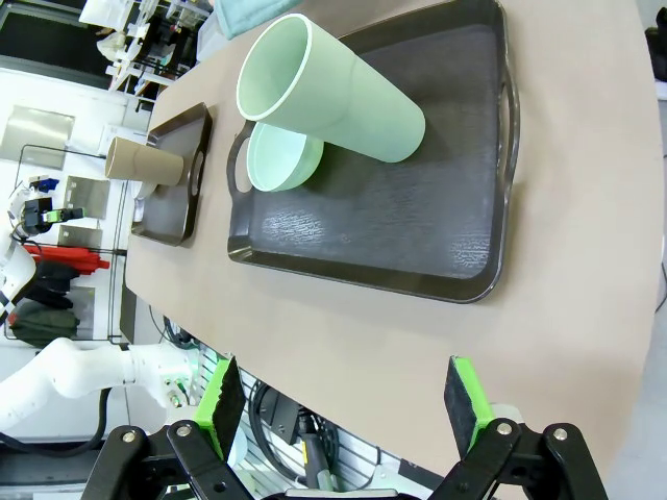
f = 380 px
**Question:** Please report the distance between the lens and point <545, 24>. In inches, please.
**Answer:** 10.1 in

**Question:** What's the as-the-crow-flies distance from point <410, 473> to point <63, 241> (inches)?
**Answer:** 163.4 in

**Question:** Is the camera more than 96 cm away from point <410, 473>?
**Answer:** no

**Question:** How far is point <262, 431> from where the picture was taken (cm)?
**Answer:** 71.5 cm

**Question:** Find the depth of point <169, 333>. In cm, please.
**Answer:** 96.7 cm

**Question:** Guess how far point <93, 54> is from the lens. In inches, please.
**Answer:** 127.7 in

